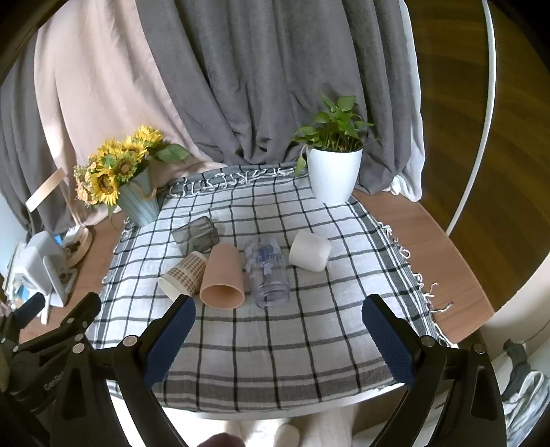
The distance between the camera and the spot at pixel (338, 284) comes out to 37 centimeters.
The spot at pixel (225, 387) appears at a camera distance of 25 centimeters.
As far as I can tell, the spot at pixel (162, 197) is 62 centimeters from the camera.
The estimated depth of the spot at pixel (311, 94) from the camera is 48 centimeters.
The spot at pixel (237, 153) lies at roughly 61 centimeters from the camera.
